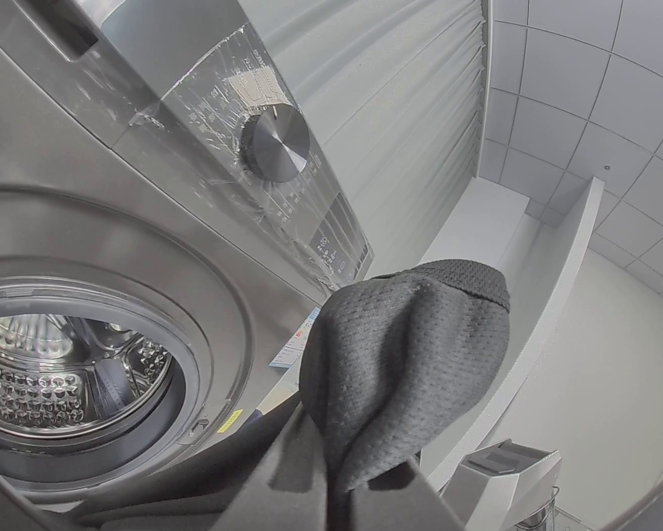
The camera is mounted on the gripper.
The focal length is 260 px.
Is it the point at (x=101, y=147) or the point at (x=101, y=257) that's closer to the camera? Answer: point at (x=101, y=147)
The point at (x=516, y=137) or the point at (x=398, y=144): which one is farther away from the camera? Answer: point at (x=516, y=137)
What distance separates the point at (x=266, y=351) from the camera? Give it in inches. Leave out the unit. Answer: 13.1
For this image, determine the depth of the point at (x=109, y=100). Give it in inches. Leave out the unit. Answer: 3.8
